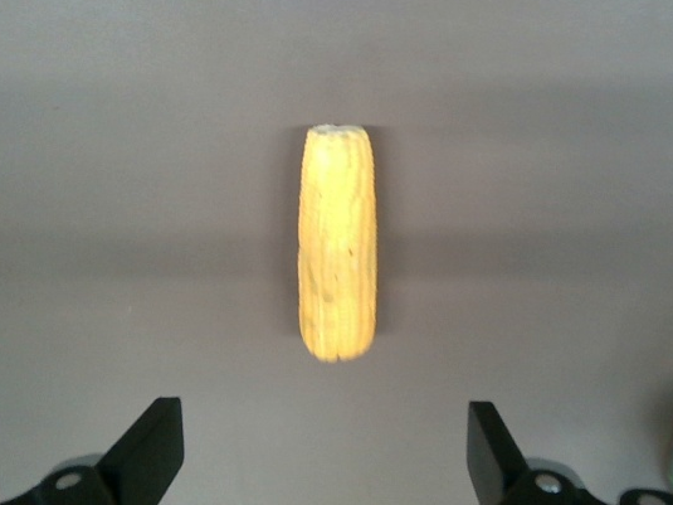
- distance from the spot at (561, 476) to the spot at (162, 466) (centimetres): 10.4
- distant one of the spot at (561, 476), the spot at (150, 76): spot at (150, 76)
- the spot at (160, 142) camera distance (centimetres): 31.3
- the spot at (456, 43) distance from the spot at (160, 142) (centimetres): 19.3
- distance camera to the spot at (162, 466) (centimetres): 14.0
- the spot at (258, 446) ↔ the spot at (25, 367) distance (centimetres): 19.2
